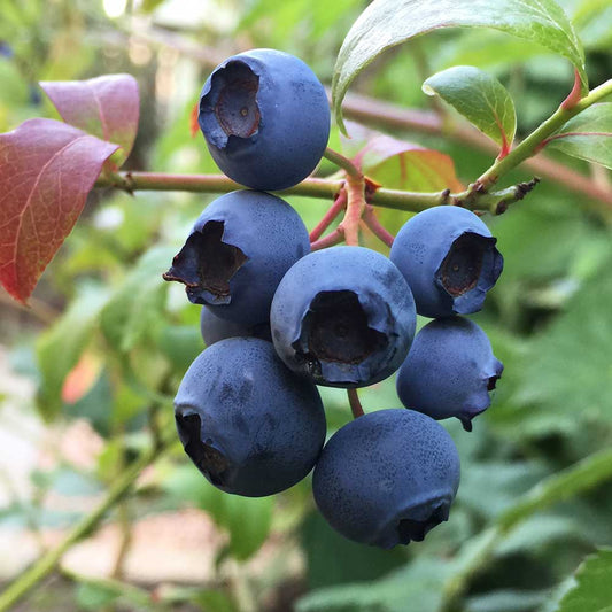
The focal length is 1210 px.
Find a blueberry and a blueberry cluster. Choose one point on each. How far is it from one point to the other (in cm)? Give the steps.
Blueberry: pixel (248, 418), depth: about 10.8 cm
Blueberry cluster: pixel (323, 325), depth: about 10.8 cm
Gap across the image: about 1.1 cm
Depth gap = 10.8 - 10.8 = 0.0 cm
Distance = sqrt(gap across the image^2 + depth gap^2) = sqrt(1.1^2 + 0.0^2) = 1.1 cm
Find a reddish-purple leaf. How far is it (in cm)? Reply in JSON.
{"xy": [402, 162], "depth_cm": 14.6}
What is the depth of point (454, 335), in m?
0.116
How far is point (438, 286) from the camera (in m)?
0.113
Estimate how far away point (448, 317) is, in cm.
11.8
